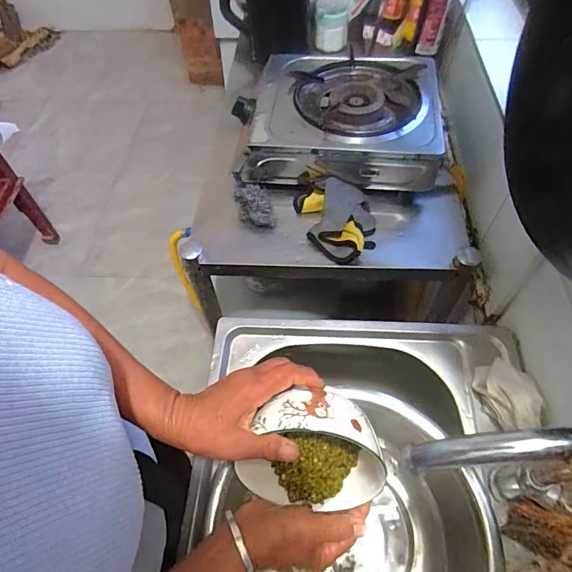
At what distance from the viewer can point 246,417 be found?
35.5 cm

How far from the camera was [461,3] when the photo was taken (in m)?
0.85

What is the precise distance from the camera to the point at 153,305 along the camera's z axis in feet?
5.05

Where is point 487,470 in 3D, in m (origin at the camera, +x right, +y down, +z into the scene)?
(0.247, 0.226, 0.509)

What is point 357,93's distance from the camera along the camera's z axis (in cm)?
76.1

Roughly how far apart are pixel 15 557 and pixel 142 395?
171 millimetres

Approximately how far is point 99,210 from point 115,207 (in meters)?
0.06

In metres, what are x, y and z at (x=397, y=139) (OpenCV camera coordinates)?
(0.186, -0.245, 0.692)

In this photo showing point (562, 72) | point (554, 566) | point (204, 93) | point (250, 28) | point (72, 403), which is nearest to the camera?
point (72, 403)

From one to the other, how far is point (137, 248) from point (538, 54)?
156.9 centimetres

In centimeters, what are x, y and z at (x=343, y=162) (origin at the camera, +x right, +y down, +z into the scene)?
(9.8, -20.9, 70.4)

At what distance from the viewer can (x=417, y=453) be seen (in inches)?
10.25

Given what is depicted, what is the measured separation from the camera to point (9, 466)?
20.7cm

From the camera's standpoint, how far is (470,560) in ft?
1.74

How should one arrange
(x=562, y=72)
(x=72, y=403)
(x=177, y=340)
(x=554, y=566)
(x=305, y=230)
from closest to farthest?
(x=72, y=403) < (x=562, y=72) < (x=554, y=566) < (x=305, y=230) < (x=177, y=340)

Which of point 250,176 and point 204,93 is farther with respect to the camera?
point 204,93

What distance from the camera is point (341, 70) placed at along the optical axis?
812mm

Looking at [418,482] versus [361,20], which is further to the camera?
[361,20]

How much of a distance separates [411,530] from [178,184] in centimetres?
165.7

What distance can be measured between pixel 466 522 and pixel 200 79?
2.39 metres

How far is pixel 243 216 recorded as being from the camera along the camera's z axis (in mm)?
731

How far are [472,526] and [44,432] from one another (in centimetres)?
55.2

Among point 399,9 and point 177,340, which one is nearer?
point 399,9
